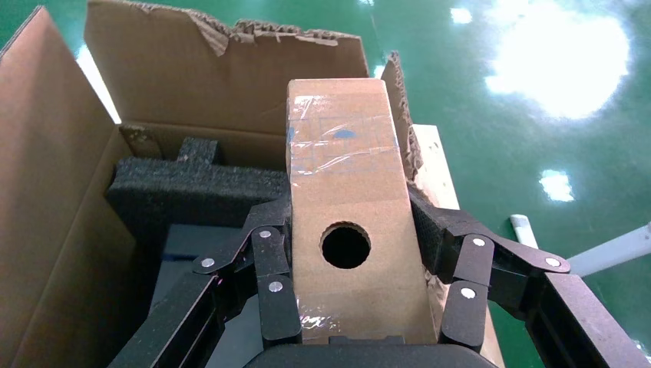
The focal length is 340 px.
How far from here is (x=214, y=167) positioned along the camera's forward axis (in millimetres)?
398

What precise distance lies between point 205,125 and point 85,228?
0.17 metres

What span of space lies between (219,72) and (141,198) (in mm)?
170

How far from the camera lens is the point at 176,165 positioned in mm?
390

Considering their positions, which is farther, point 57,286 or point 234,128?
point 234,128

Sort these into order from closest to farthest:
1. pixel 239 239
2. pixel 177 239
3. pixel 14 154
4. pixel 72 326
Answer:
pixel 239 239
pixel 14 154
pixel 72 326
pixel 177 239

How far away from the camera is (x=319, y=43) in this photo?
32.3 centimetres

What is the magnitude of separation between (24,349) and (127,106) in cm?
25.5

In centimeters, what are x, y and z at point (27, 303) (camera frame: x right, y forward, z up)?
(-24.3, 26.9, -9.4)

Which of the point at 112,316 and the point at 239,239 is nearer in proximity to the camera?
the point at 239,239

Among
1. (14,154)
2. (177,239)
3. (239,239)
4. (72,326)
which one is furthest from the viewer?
(177,239)

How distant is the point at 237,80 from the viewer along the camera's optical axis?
0.36 metres

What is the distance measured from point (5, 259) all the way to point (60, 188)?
3.03 inches

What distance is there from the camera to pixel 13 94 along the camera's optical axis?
249 millimetres

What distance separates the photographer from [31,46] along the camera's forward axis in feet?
0.86

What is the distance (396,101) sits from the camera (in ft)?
0.96

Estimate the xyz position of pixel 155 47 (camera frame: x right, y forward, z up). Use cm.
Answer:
(-16.9, 32.6, 13.8)

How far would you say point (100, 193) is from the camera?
0.37 m

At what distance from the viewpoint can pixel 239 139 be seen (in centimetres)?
43.8

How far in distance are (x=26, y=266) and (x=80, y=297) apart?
9.2 centimetres

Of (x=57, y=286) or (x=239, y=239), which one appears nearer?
(x=239, y=239)

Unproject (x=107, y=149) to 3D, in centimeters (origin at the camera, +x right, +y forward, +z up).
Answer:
(-25.2, 38.0, 4.4)

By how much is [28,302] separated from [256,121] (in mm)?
275
